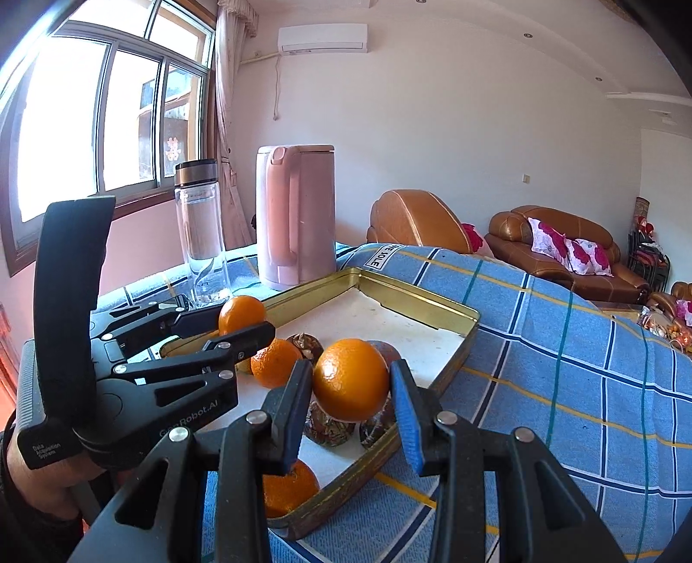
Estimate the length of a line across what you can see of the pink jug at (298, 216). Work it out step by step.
Actual size ≈ 12.5 cm
Edges: (256, 218), (335, 216)
Size in pixels = √((335 - 256)² + (218 - 216)²) = 79 px
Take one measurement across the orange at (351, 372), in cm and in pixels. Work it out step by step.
Actual size ≈ 3.9 cm
Edges: (351, 338), (351, 422)
Size in pixels = 422 - 338 = 84 px
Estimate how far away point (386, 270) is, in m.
0.416
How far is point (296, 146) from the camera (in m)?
0.306
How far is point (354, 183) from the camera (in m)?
2.287
